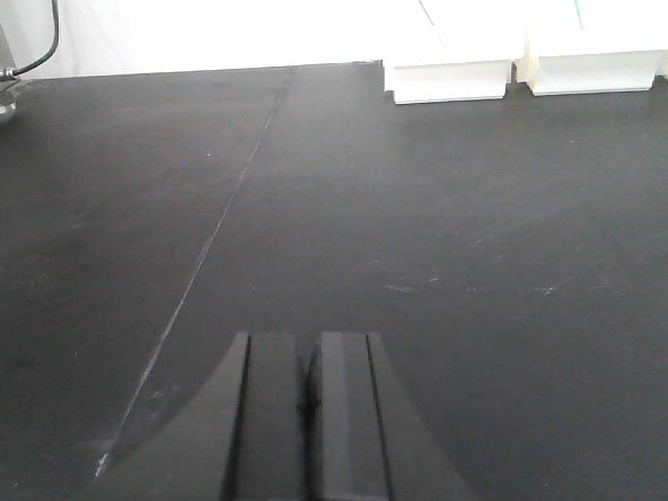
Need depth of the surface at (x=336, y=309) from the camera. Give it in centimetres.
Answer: Around 35.4 cm.
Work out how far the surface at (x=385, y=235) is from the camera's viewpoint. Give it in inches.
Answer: Maybe 16.7 in.
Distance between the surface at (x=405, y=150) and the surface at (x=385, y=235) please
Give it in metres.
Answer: About 0.160 m apart.
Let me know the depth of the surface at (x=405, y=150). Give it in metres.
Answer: 0.554 m, roughly.
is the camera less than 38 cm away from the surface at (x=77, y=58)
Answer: No
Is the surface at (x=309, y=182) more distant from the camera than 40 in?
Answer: No
